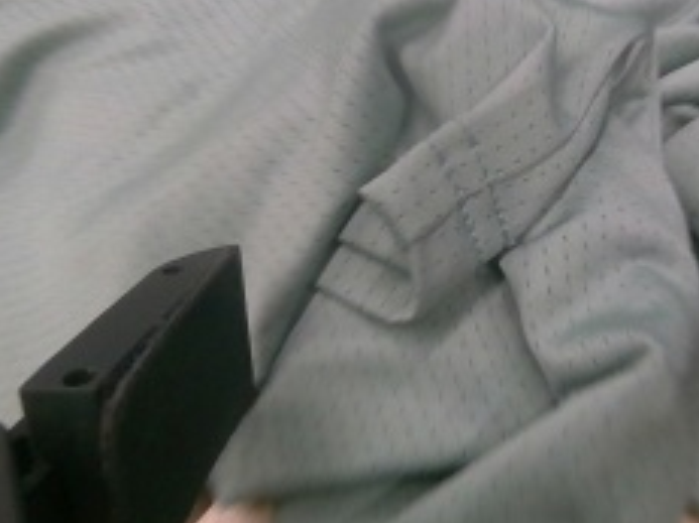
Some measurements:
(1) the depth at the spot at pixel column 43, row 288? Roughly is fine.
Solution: Approximately 14 centimeters
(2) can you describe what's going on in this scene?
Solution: a wrinkled piece of light greyish mesh-like fabric fills most of the view, with a stitched, folded part near the middle right. a dark gripper finger sits close to the camera at the lower left, and a bit of something skin-toned shows at the bottom edge.
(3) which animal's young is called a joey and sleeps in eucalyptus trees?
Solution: the koala
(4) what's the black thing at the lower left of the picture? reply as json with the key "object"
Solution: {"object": "gripper finger"}
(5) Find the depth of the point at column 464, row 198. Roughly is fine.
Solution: Approximately 10 centimeters
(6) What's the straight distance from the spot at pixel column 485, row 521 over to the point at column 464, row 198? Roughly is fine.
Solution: Approximately 5 centimeters
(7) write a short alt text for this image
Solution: a close-up of crumpled, perforated grey fabric with a stitched edge, next to a black gripper finger.
